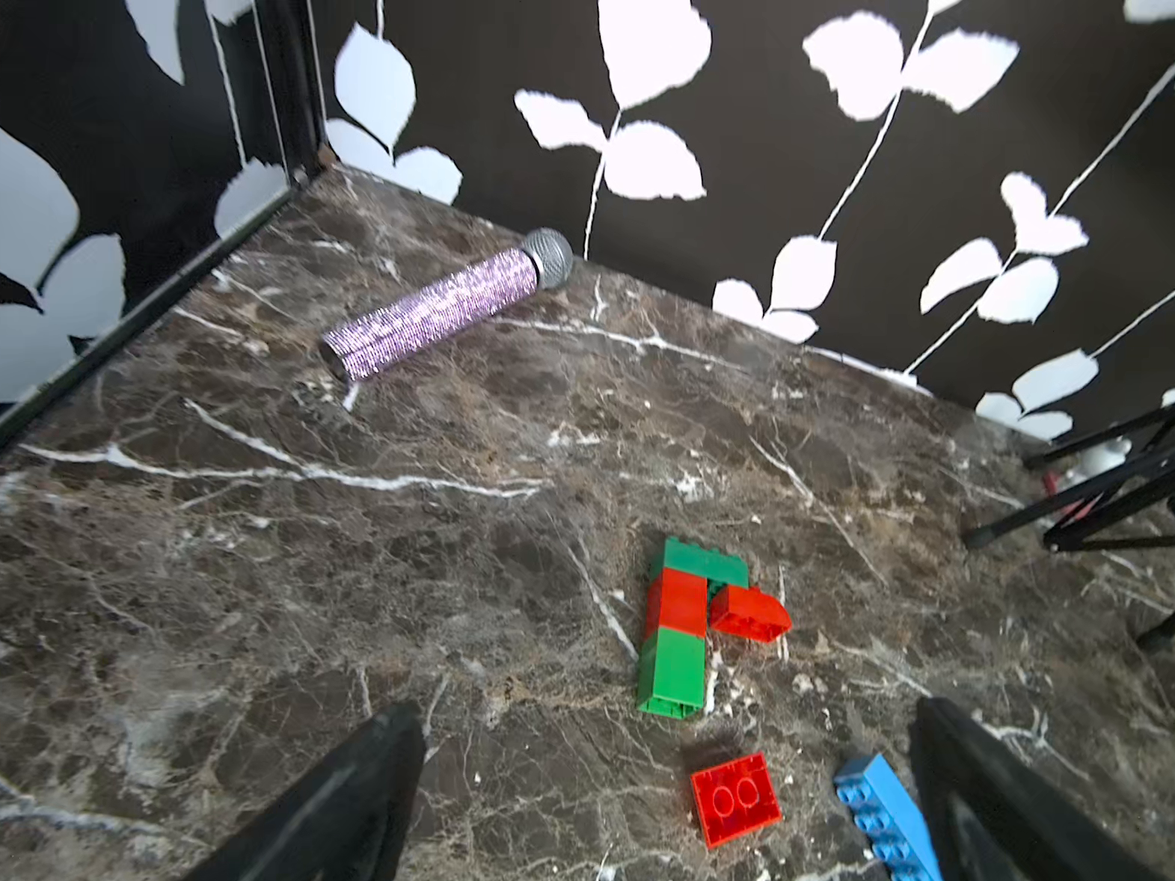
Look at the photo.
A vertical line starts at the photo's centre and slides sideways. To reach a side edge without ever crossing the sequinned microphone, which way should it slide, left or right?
right
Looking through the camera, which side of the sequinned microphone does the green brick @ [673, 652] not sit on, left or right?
left
